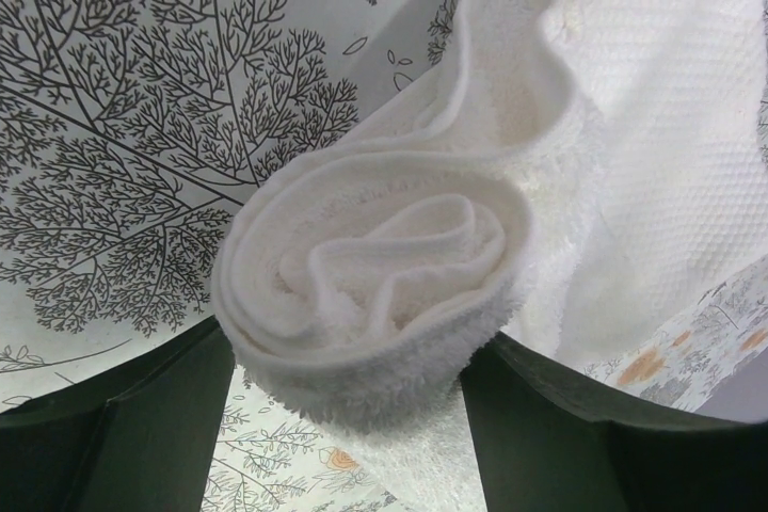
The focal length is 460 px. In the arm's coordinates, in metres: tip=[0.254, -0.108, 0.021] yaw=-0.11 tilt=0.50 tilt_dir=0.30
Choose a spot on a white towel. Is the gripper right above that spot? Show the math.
White towel: pixel (572, 133)
Where the gripper would land: (345, 320)
Offset right in the image ≈ 0.052 m
Offset up in the image ≈ 0.062 m
Image right, in the arm's axes = (cos(yaw), sin(yaw)) = (cos(-0.11), sin(-0.11)) = (0.994, -0.110)
Image up, in the arm's axes = (-sin(yaw), cos(yaw)) = (0.110, 0.994)
Move = offset right × image right + offset up × image up = 0.052 × (0.994, -0.110) + 0.062 × (0.110, 0.994) = (0.059, 0.056) m
New position = tip + move = (0.254, -0.108) + (0.059, 0.056) = (0.313, -0.052) m
Length of the move = √(0.059² + 0.056²) = 0.081 m
Lined up (within 0.02 m)? 0.081 ≥ 0.02, so no
